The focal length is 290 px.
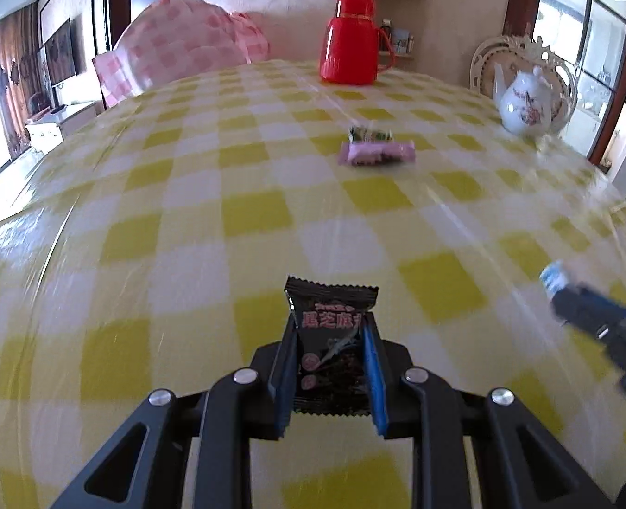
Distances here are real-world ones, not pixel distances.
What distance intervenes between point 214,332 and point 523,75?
695 millimetres

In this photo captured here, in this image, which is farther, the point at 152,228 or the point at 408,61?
the point at 408,61

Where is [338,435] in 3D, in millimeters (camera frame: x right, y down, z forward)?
(11, 89, 121)

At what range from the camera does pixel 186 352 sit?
0.147 metres

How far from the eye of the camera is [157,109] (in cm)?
46.1

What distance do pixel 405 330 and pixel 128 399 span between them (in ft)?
0.560

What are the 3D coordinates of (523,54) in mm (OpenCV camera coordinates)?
(955, -938, 802)

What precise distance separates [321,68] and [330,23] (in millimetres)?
118

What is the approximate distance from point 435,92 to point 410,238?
615mm

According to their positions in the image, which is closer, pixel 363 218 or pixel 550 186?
pixel 363 218

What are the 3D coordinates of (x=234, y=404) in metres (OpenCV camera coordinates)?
(-0.021, 0.039, 0.066)

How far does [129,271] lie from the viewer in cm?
18.5

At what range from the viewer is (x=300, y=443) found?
118 millimetres

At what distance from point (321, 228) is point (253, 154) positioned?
0.148 m

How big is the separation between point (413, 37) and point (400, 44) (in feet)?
0.367

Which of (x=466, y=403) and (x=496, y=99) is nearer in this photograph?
(x=466, y=403)

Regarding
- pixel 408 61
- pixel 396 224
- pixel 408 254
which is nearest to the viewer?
pixel 408 254

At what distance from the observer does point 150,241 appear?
0.682 ft

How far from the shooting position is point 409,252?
210mm

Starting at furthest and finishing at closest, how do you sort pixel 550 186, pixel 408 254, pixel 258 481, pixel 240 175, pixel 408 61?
pixel 408 61 > pixel 550 186 > pixel 240 175 > pixel 408 254 > pixel 258 481

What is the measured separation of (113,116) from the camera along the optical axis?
46.6 cm

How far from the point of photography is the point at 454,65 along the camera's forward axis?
1070 mm

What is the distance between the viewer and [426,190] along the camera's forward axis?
0.273 meters
